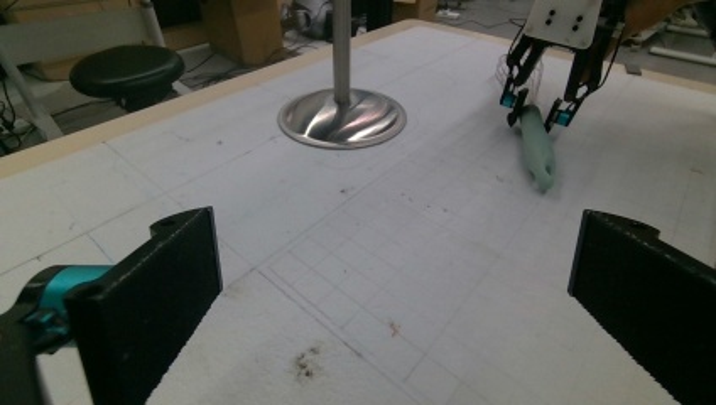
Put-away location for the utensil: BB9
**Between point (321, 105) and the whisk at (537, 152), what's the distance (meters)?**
Estimated: 0.243 m.

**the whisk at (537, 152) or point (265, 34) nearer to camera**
Looks like the whisk at (537, 152).

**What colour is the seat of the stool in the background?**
Black

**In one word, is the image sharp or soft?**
Soft

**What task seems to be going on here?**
A robot arm seems to be picking up or moving a whisk on a table.

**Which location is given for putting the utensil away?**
The utensil should be put away at location BB9.

